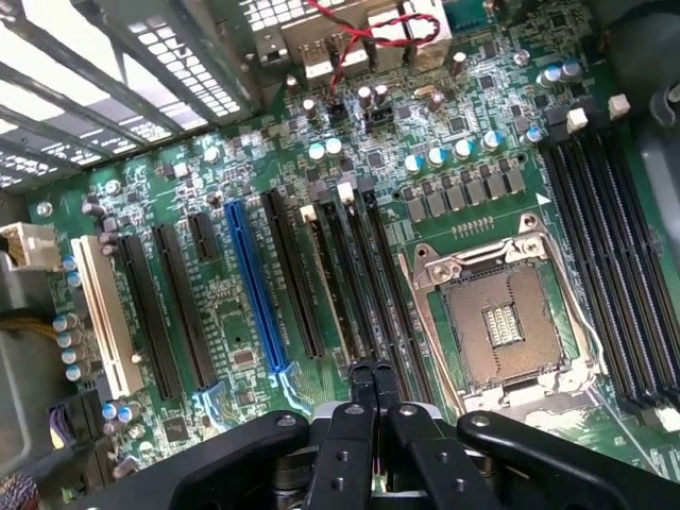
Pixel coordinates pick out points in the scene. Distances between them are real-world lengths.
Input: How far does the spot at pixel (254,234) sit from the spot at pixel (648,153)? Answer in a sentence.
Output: The distance is about 20.5 centimetres.
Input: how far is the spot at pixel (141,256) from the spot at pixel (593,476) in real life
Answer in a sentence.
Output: It comes to 21.6 centimetres.
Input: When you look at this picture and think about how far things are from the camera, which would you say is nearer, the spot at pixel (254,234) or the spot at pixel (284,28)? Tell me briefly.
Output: Going with the spot at pixel (284,28).
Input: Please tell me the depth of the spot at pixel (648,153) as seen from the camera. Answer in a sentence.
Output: That's 20.7 centimetres.
